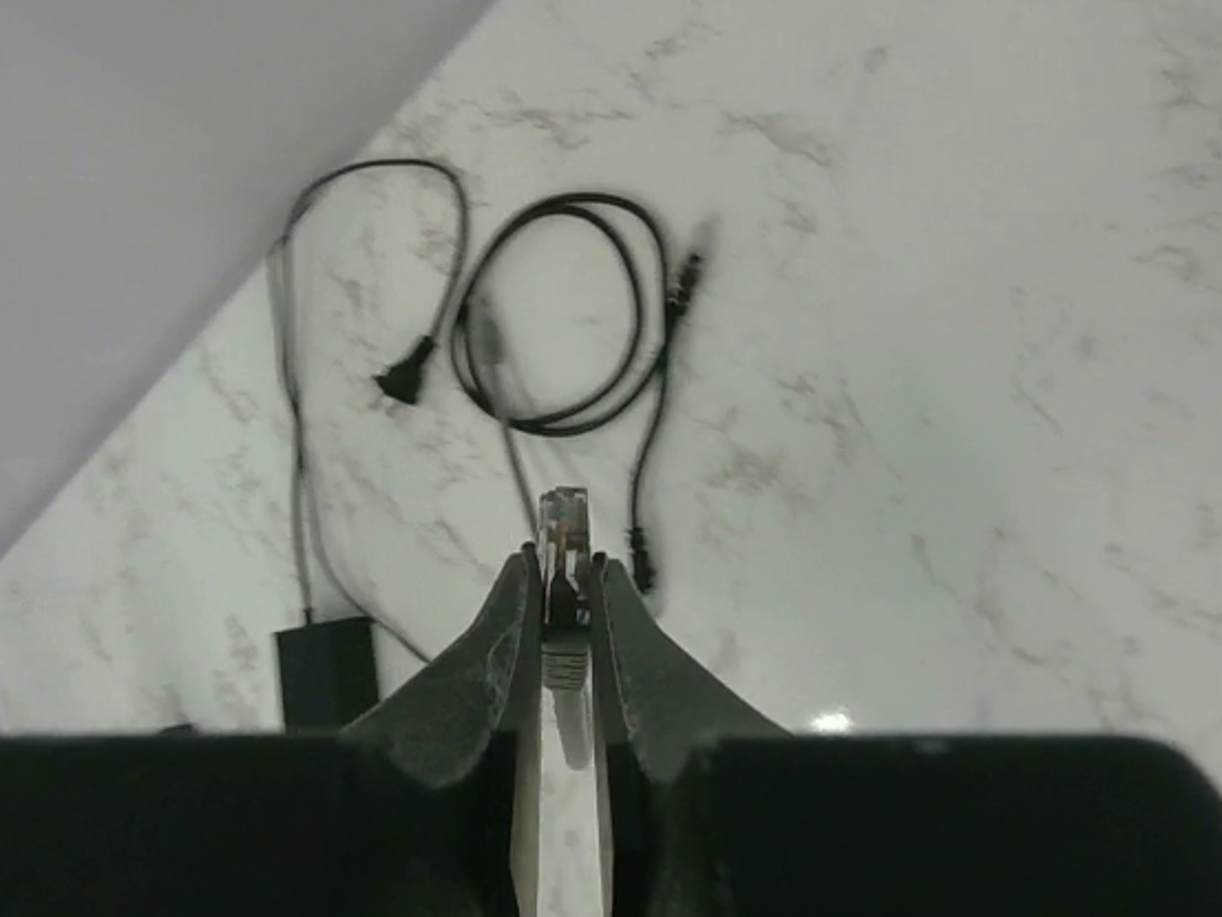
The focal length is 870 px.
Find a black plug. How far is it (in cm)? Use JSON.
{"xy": [403, 378], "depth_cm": 52.2}
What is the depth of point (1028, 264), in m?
0.339
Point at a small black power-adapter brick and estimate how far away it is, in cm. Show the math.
Pixel: (325, 657)
Edges: (281, 679), (376, 669)
Size in pixels = sqrt((376 - 281)^2 + (679 - 669)^2) = 96 px
Actual size: about 6.0 cm
Distance from the camera = focal length * actual size / size in pixels = 870 * 6.0 / 96 = 54.4 cm
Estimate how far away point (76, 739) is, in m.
0.034
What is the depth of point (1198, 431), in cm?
30.3
